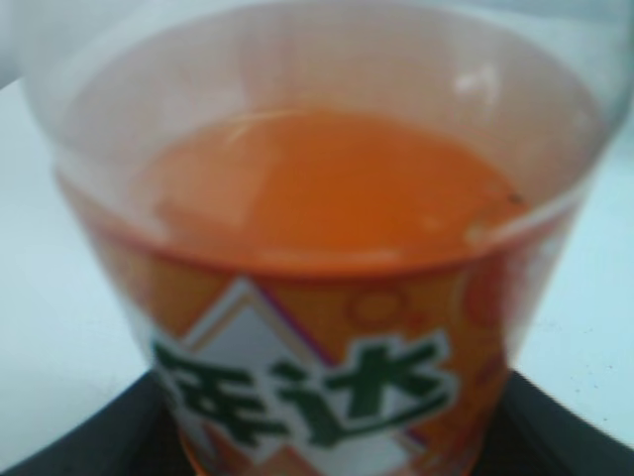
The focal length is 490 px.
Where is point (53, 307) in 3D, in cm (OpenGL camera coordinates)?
(-12.8, -4.2, -23.9)

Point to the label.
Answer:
(318,388)

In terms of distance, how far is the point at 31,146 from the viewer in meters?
0.34

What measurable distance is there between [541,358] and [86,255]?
235mm

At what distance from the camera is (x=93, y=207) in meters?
0.30

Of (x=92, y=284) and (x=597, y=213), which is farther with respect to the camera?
(x=597, y=213)

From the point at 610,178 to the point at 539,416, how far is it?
29.2 centimetres

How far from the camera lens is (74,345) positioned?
22.3 centimetres

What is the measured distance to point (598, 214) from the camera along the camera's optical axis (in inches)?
11.61

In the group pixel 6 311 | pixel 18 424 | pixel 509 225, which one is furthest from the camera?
pixel 509 225

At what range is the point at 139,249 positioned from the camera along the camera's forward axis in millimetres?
269

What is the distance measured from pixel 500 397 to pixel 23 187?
316 millimetres

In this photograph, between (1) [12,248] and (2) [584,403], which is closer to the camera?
(2) [584,403]

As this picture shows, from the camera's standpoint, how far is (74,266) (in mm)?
260

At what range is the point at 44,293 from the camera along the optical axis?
0.809 ft

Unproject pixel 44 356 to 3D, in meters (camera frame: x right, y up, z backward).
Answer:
(-0.122, -0.060, -0.219)

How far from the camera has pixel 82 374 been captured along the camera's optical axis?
0.698ft

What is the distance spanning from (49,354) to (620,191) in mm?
334
